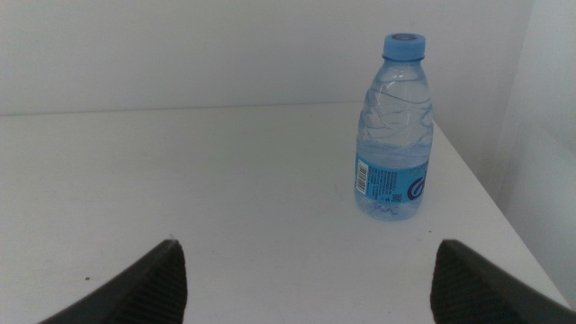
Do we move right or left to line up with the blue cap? right
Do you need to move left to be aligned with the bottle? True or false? False.
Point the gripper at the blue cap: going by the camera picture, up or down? up
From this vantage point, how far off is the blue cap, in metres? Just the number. 0.31
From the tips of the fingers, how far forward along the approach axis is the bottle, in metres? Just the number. 0.23
